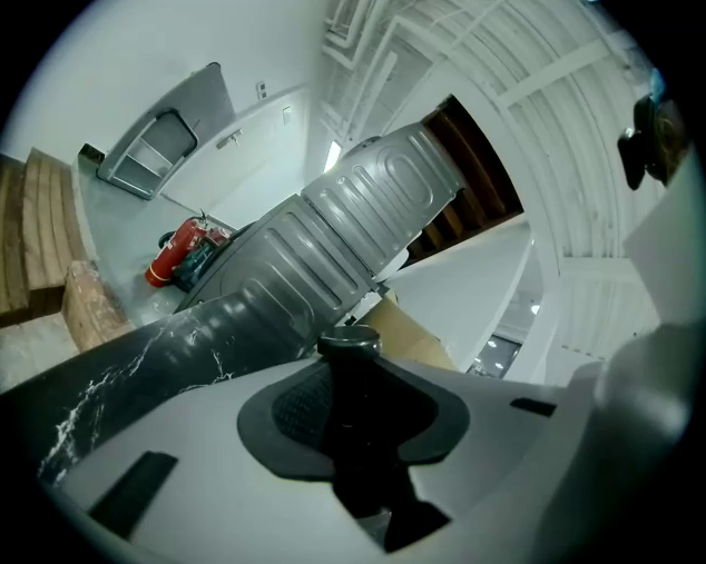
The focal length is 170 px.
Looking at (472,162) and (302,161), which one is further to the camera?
(302,161)

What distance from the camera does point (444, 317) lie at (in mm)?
1285

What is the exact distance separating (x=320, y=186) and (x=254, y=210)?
10.587 feet

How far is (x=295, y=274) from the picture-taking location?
615 millimetres

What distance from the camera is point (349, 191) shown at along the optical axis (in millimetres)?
637

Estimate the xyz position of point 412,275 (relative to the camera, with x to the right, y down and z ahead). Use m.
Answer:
(0.796, -0.087, 2.178)

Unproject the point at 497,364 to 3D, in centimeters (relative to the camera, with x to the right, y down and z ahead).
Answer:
(319.7, 185.3, 287.3)

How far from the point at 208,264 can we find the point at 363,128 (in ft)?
7.790

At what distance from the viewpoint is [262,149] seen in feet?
5.815

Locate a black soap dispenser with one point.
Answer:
(355,411)

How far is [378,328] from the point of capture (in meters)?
0.774

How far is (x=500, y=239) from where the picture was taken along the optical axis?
54.58 inches

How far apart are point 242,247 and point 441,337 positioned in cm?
136.2

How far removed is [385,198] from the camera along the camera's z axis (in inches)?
27.06

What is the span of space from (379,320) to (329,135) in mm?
2820

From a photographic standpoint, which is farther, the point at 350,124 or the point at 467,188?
the point at 350,124

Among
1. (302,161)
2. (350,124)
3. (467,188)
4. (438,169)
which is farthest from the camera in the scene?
(302,161)

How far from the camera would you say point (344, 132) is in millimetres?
1876
